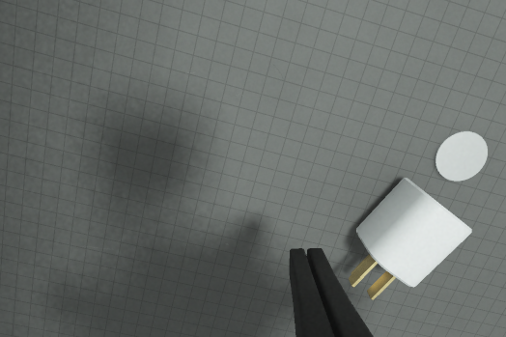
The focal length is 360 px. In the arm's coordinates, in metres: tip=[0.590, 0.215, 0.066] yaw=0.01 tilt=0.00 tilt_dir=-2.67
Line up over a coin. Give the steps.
Coin: at (461, 155)
Where the gripper would land: (282, 178)
Offset right in the image ≈ 0.088 m
Offset up in the image ≈ 0.011 m
Image right, in the arm's axes = (cos(yaw), sin(yaw)) = (cos(0.01), sin(0.01)) = (1.000, 0.010)
Image up, in the arm's axes = (-sin(yaw), cos(yaw)) = (-0.010, 1.000)
Move = offset right × image right + offset up × image up = 0.088 × (1.000, 0.010) + 0.011 × (-0.010, 1.000) = (0.088, 0.012) m
New position = tip + move = (0.590, 0.215) + (0.088, 0.012) = (0.678, 0.227) m
Length of the move = √(0.088² + 0.012²) = 0.089 m
Lined up to begin with (within 0.02 m)? 0.089 ≥ 0.02, so no
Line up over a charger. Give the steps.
Charger: at (407, 238)
Where the gripper would land: (282, 178)
Offset right in the image ≈ 0.051 m
Offset up in the image ≈ -0.017 m
Image right, in the arm's axes = (cos(yaw), sin(yaw)) = (cos(0.01), sin(0.01)) = (1.000, 0.010)
Image up, in the arm's axes = (-sin(yaw), cos(yaw)) = (-0.010, 1.000)
Move = offset right × image right + offset up × image up = 0.051 × (1.000, 0.010) + (-0.017) × (-0.010, 1.000) = (0.051, -0.016) m
New position = tip + move = (0.590, 0.215) + (0.051, -0.016) = (0.641, 0.199) m
Length of the move = √(0.051² + (-0.016)²) = 0.053 m
Lined up to begin with (within 0.02 m)? 0.053 ≥ 0.02, so no
